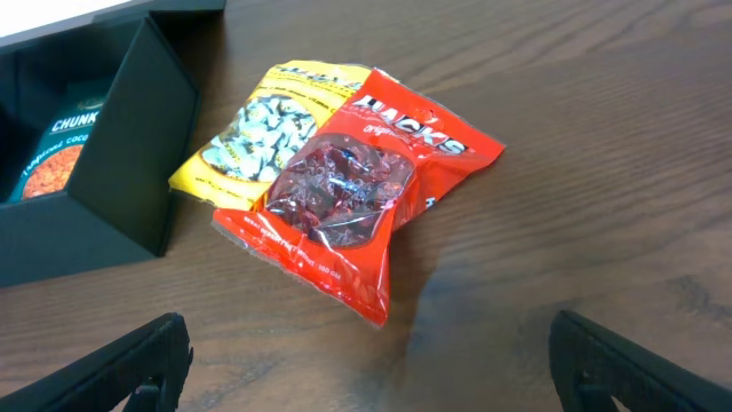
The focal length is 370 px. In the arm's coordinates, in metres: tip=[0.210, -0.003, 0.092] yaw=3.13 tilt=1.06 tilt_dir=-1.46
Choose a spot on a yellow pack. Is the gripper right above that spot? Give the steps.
Yellow pack: at (230, 172)
Where the gripper would land: (405, 400)
Offset right in the image ≈ -0.111 m
Offset up in the image ≈ 0.140 m
Image right, in the arm's axes = (cos(yaw), sin(yaw)) = (cos(3.13), sin(3.13)) = (-1.000, 0.012)
Image up, in the arm's axes = (-sin(yaw), cos(yaw)) = (-0.012, -1.000)
Move = offset right × image right + offset up × image up = -0.111 × (-1.000, 0.012) + 0.140 × (-0.012, -1.000) = (0.109, -0.141) m
New position = tip + move = (0.210, -0.003) + (0.109, -0.141) = (0.319, -0.144) m
Distance to move = √(0.109² + (-0.141)²) = 0.178 m
Lined up (within 0.02 m)? 0.178 ≥ 0.02, so no
